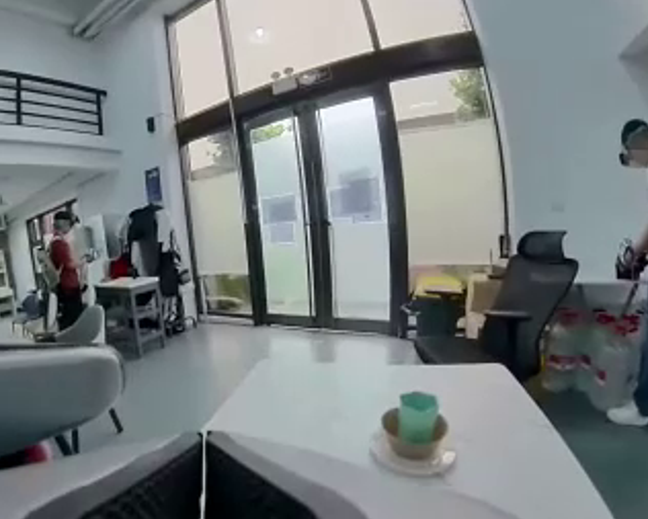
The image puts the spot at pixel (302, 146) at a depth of 3.2 m.
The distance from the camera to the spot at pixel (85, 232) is 3.6 m.
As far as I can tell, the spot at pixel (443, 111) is 2.8 m from the camera.
